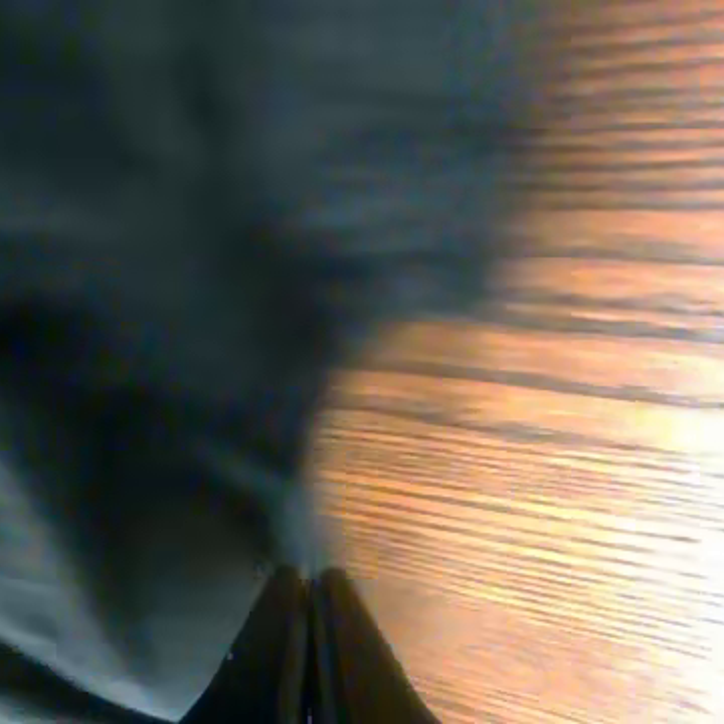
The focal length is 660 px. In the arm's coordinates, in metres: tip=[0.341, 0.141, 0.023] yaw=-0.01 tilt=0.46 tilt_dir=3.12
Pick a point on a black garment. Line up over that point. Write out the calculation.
Black garment: at (57, 220)
Spot straight below the gripper: (385, 482)
Gap right in the picture ≈ -0.060 m
Gap up in the picture ≈ 0.045 m
Picture right, in the arm's axes = (cos(yaw), sin(yaw)) = (cos(-0.01), sin(-0.01)) = (1.000, -0.010)
Picture up, in the arm's axes = (-sin(yaw), cos(yaw)) = (0.010, 1.000)
Move = gap right * picture right + gap up * picture up = -0.060 * (1.000, -0.010) + 0.045 * (0.010, 1.000) = (-0.060, 0.046) m
Target = tip + move = (0.341, 0.141) + (-0.060, 0.046) = (0.281, 0.187) m
Length of the move = sqrt((-0.060)^2 + 0.046^2) = 0.076 m
Lined up before the move (within 0.02 m)? 0.076 >= 0.02, so no
